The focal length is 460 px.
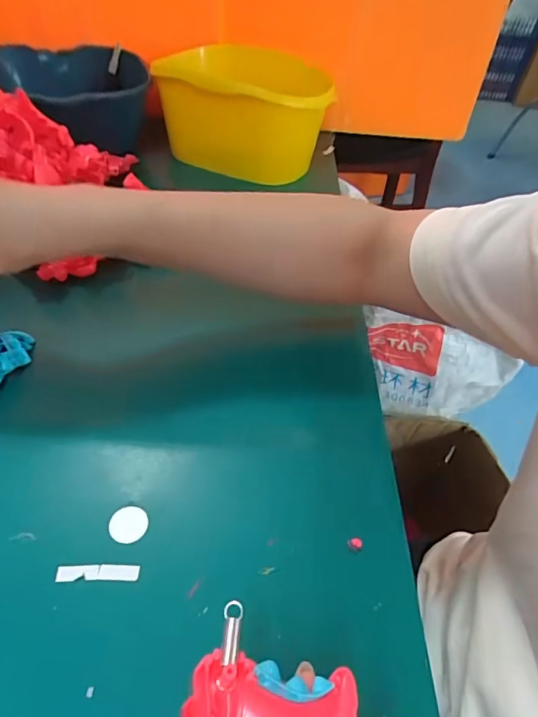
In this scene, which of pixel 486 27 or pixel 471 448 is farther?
pixel 471 448

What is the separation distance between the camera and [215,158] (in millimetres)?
557

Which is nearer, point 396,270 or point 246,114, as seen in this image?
point 396,270

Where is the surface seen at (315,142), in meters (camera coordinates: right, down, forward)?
(0.056, -0.262, 0.555)

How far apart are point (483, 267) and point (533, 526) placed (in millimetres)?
145

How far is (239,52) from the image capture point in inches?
22.43

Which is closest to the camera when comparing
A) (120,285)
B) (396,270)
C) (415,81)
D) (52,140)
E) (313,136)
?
(396,270)

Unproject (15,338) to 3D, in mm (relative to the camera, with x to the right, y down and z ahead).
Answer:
(-185, -14, 333)

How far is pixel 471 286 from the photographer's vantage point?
25.2 cm

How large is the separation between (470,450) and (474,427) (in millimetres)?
45

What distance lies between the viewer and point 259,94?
1.555ft

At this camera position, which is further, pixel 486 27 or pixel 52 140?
pixel 486 27

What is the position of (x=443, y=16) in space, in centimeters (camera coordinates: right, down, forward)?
(19.6, -38.2, 51.2)

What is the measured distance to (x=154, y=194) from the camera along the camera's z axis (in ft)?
0.944

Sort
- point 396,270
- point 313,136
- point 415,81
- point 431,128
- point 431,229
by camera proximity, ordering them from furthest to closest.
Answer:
point 431,128 > point 415,81 > point 313,136 > point 396,270 > point 431,229

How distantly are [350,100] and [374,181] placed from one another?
1.009 metres

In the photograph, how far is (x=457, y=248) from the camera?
0.819ft

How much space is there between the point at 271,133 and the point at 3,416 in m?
0.407

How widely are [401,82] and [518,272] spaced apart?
52.9 cm

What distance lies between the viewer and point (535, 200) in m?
0.232

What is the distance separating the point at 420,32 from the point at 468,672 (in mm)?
621

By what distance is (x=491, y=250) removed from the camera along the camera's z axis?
239 millimetres

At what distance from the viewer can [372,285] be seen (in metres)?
0.316
